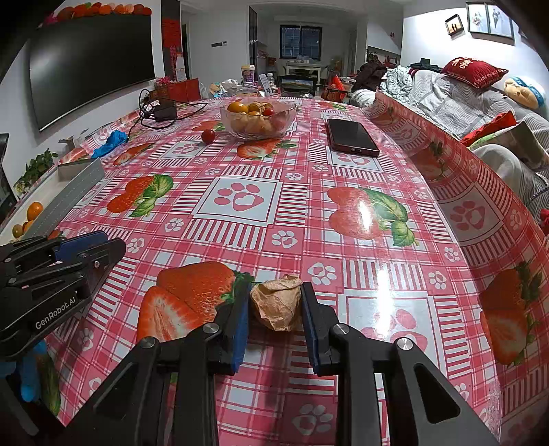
<question>How far is the papery brown husk fruit at pixel (276, 302) from me, looking through this camera in cm? Leave out the unit.</question>
<answer>10</answer>
<question>What's the distance from my viewpoint to pixel (331, 283) in cm? Leave out the unit.</question>
<answer>13</answer>
<question>Does pixel (236, 74) lie farther from the camera than pixel (207, 131)?</question>
<answer>Yes.</answer>
<question>Tell me the distance from the camera to pixel (243, 149). Measure in cm. Leave out the unit.</question>
<answer>28</answer>
